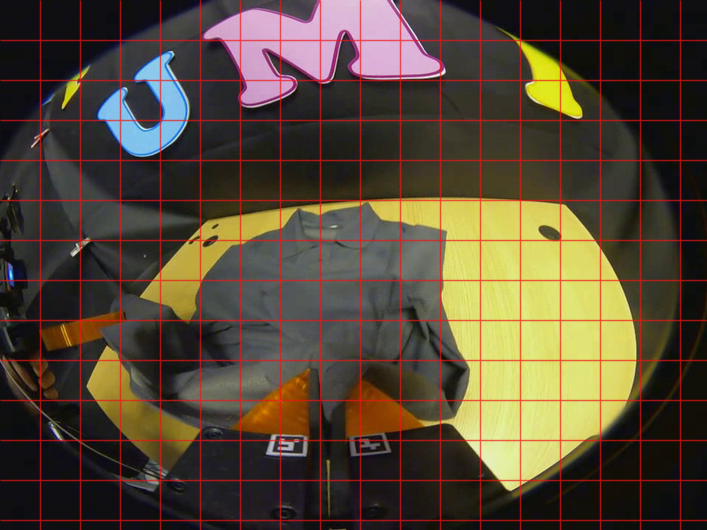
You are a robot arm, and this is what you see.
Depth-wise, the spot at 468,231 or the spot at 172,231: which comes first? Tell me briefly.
The nearer one is the spot at 468,231.

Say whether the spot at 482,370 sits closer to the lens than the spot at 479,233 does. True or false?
True

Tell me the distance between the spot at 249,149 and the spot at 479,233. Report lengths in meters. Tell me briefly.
~0.51 m

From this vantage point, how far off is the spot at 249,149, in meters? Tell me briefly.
Estimated at 0.42 m.

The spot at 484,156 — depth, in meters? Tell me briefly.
Looks like 0.38 m.

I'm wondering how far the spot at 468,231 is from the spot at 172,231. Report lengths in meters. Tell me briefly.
Roughly 0.98 m.

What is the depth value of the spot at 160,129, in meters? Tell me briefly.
The depth is 0.31 m.

